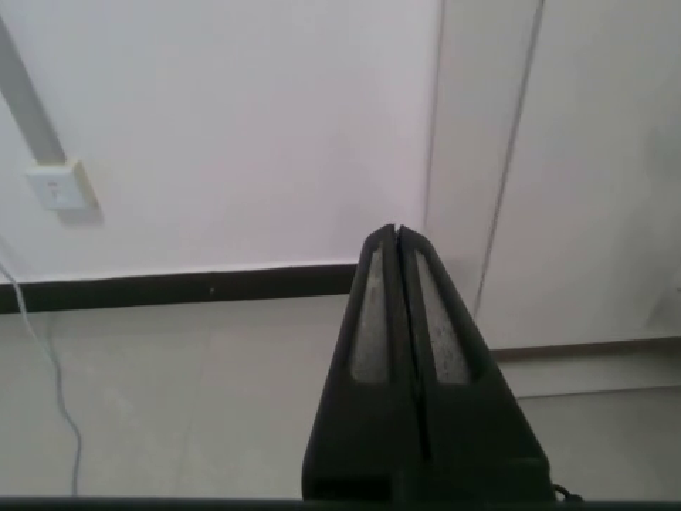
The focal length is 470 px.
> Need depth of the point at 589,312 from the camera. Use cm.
50.8 centimeters
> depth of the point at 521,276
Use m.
0.459 meters
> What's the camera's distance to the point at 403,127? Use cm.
58.9 centimeters
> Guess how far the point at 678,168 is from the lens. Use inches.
15.4 inches
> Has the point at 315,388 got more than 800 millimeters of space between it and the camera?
nope
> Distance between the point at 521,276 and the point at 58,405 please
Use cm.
60.8 centimeters
